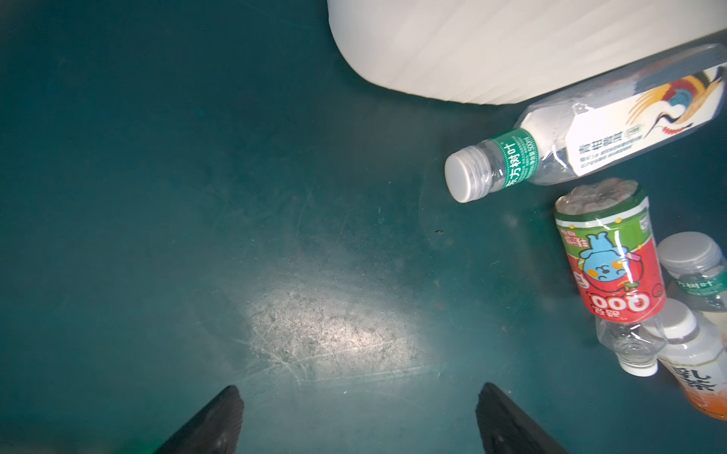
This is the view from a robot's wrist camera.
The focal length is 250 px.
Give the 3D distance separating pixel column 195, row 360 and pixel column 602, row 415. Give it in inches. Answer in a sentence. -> From pixel column 195, row 360 to pixel column 602, row 415 it is 19.3 inches.
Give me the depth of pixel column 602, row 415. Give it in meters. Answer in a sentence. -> Measured from the camera, pixel column 602, row 415 is 0.334 meters away.
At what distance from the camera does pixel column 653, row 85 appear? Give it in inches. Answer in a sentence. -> The camera is separated from pixel column 653, row 85 by 7.0 inches.
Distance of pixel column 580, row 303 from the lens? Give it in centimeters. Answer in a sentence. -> In this image, the depth of pixel column 580, row 303 is roughly 29.1 centimeters.
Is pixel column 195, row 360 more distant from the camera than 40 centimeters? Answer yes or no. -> no
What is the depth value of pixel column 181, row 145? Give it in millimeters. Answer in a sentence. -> The camera sees pixel column 181, row 145 at a depth of 186 millimeters.
